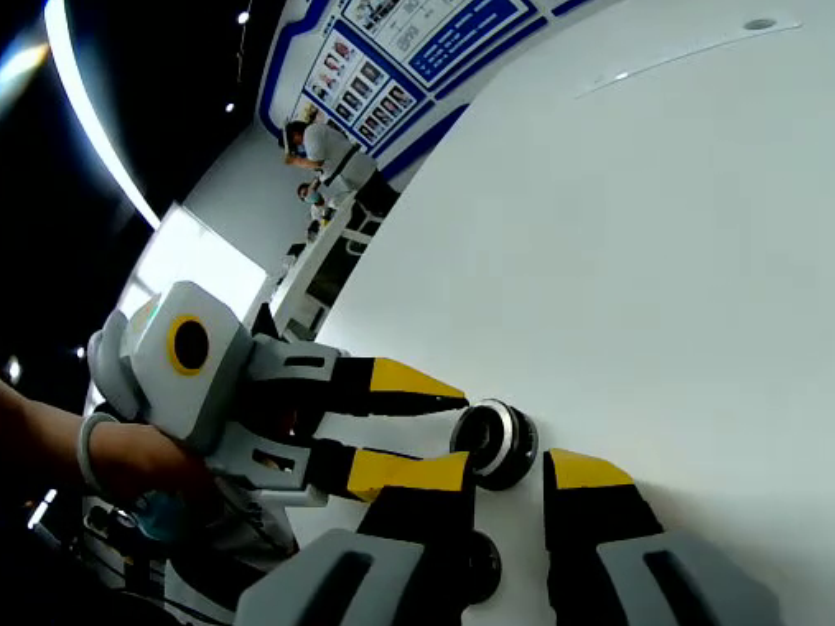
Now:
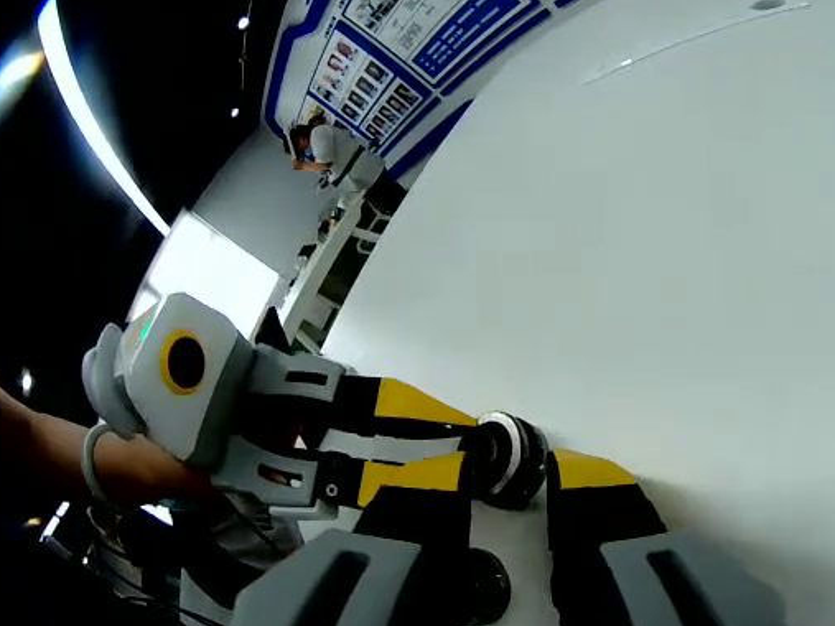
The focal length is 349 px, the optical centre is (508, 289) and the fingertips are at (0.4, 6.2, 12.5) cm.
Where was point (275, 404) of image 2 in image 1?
[273, 388]
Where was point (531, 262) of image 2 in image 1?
[525, 261]
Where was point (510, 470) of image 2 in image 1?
[500, 454]
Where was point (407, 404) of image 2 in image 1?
[400, 381]
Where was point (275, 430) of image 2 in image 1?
[272, 416]
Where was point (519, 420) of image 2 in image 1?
[512, 408]
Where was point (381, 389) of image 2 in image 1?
[375, 368]
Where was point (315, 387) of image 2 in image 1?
[313, 369]
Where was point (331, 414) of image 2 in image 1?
[328, 394]
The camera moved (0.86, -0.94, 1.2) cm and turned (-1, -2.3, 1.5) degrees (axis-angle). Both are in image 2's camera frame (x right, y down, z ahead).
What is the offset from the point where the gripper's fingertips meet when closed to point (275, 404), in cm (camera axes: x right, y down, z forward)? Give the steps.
Same point in image 1: (273, 388)
Lens distortion: too large to triangulate
Depth ≈ 14.1 cm
Right of the camera ≈ -11.8 cm
Down from the camera ≈ 5.8 cm
Offset = (right, down, depth) - fingertips = (-11.8, 5.8, 14.1) - (0.4, 6.2, 12.5) = (-12.2, -0.4, 1.6) cm
Between the fingers? no
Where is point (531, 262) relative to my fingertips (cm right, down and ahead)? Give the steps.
Same point in image 1: (525, 261)
Lens distortion: small
Without the rotation = (525, 261) rotated by (1, 2.3, -1.5) degrees = (538, 254)
Parallax in y = 254 - 262 = -8 px, too small to triangulate
Depth ≈ 23.1 cm
Right of the camera = (x - centre x) · depth / focal length = (531 - 508) · 23.1 / 349 = 1.5 cm
Down from the camera = (y - centre y) · depth / focal length = (262 - 289) · 23.1 / 349 = -1.8 cm
Offset = (right, down, depth) - fingertips = (1.5, -1.8, 23.1) - (0.4, 6.2, 12.5) = (1.1, -8.0, 10.6) cm
Between the fingers? no
